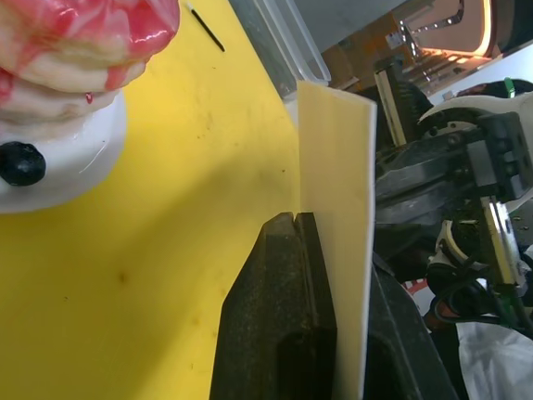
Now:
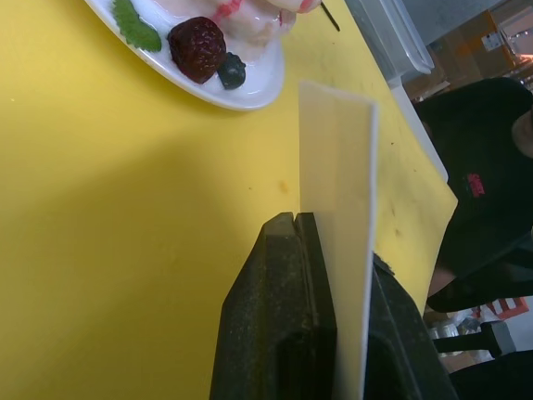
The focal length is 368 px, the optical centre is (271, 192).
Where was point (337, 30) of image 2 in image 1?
[221, 50]
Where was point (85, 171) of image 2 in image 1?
out of view
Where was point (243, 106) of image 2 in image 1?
[42, 205]
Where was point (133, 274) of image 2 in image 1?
out of view
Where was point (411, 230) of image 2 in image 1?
hidden
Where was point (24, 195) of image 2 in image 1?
out of view
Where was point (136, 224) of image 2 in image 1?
out of view
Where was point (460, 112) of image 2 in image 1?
hidden
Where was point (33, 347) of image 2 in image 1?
out of view
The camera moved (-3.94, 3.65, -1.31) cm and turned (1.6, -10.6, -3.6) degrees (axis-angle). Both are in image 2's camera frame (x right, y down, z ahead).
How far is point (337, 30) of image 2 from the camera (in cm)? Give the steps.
Same point in image 1: (221, 50)
Lens distortion: small
With the camera's turn undone = (221, 50) rotated by (-1.6, 10.6, 3.6) degrees = (298, 62)
Parallax in x = 298 - 337 = -39 px
Pixels from centre = 298 - 271 = 27 px
Depth = (focal length · move right - pixels from centre · move ahead) / parallax = (368 · (-3.94) - 27 · (-1.31)) / (-39) = (-1449.92 - (-35.37)) / (-39) = -1414.55 / (-39) = 36.3 cm
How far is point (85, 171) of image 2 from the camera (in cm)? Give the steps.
Same point in image 1: out of view, so can't triangulate
Depth by eye ≈ 9.8 cm
